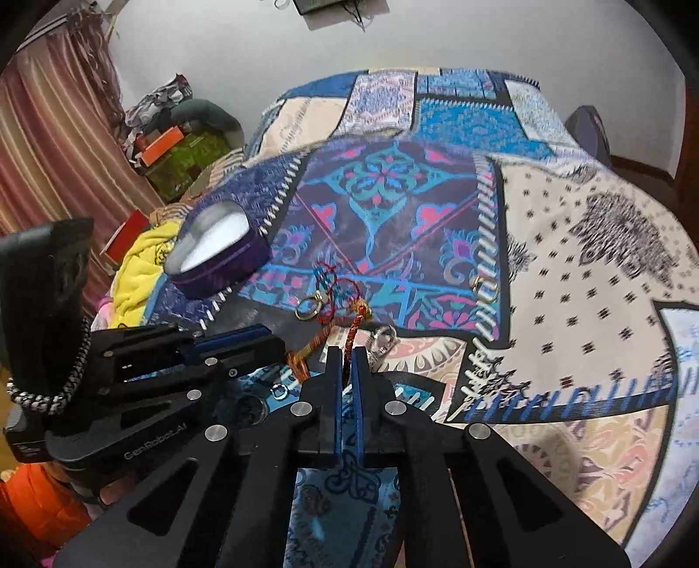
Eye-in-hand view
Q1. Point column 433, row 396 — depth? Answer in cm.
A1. Point column 433, row 396 lies at roughly 12.9 centimeters from the camera.

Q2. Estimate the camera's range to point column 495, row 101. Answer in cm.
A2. The photo places point column 495, row 101 at a depth of 41.0 centimeters.

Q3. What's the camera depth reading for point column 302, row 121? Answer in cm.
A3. The depth of point column 302, row 121 is 54.2 centimeters.

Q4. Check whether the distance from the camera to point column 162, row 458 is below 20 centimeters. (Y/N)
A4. Y

